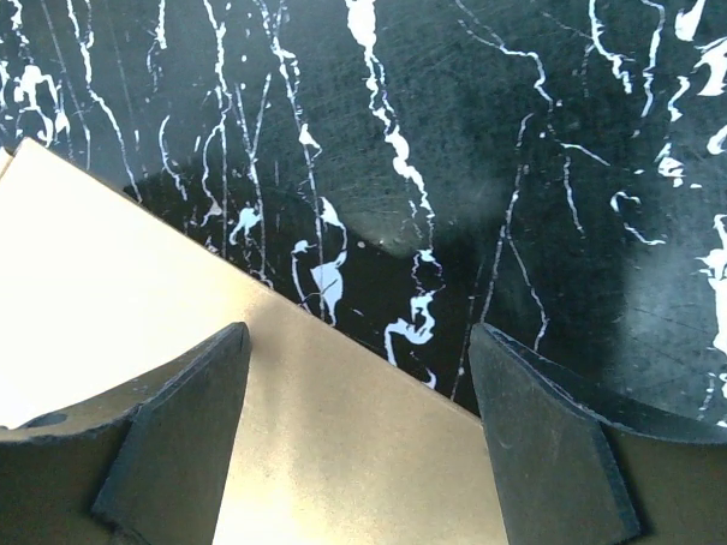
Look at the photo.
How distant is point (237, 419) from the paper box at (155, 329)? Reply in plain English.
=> Between the paper box at (155, 329) and point (237, 419), the distance is 1.9 in.
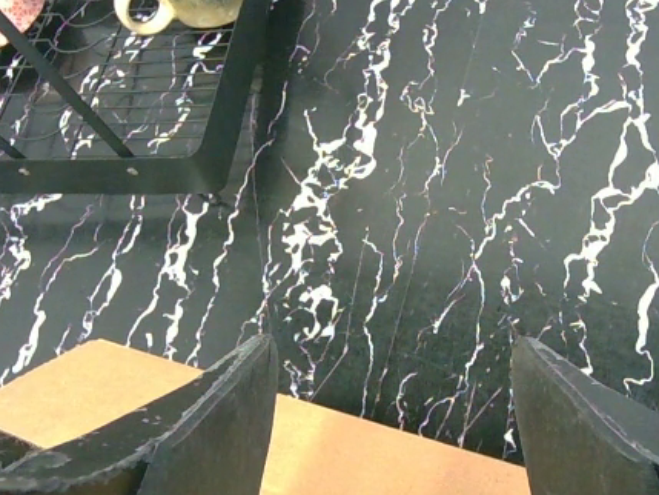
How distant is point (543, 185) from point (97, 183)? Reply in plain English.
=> Between point (97, 183) and point (543, 185), the distance is 13.7 in.
